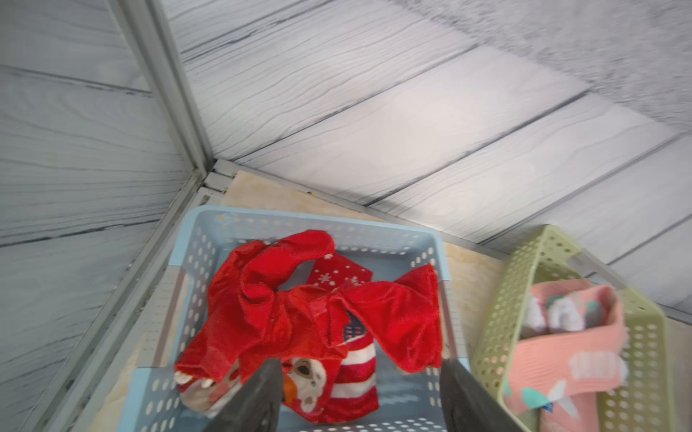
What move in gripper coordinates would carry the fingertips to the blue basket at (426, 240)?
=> right: 3.8 inches, down: 2.8 inches, forward: 8.6 inches
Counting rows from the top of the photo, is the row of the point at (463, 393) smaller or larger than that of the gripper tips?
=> larger
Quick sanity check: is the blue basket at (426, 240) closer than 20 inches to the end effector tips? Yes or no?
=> yes
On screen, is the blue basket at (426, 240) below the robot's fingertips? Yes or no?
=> no
